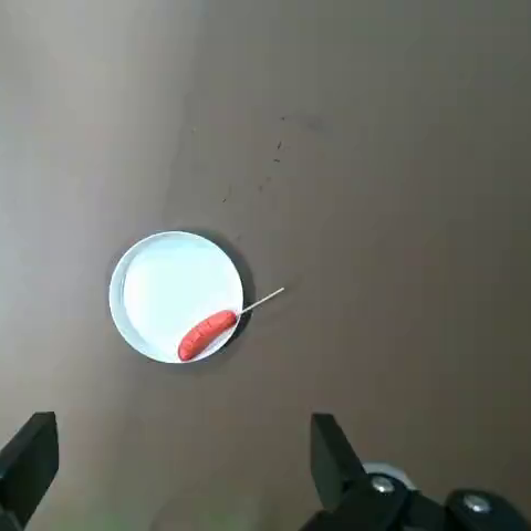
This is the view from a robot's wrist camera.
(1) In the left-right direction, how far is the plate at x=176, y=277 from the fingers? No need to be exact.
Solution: Left by 4 cm
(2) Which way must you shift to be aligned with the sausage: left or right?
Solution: Right
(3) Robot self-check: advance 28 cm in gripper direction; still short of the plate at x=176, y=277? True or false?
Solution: True
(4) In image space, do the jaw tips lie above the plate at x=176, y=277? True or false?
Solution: False
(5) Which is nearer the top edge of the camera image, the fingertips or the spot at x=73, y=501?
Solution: The fingertips
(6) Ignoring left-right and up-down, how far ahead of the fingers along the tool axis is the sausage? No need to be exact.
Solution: Around 41 cm
